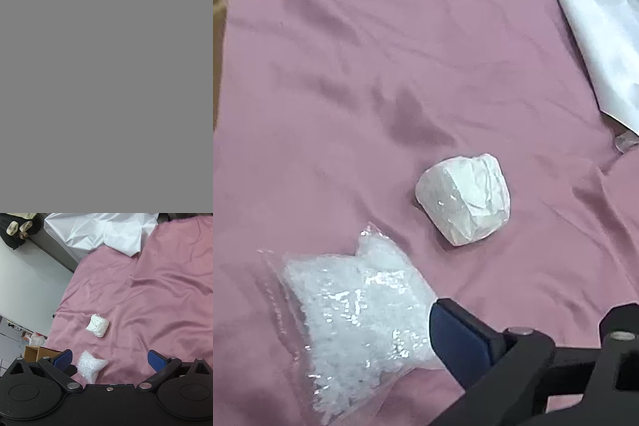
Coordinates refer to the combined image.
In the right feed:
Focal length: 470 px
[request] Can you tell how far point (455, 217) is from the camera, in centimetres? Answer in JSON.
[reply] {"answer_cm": 23.7}
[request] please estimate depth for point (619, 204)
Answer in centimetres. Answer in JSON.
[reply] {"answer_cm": 34.3}
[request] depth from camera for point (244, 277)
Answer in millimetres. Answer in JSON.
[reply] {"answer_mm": 192}
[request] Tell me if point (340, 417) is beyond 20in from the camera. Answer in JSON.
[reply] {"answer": false}
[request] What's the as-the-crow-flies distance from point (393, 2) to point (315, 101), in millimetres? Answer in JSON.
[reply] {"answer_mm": 134}
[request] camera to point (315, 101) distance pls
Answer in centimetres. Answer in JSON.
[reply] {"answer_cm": 25.3}
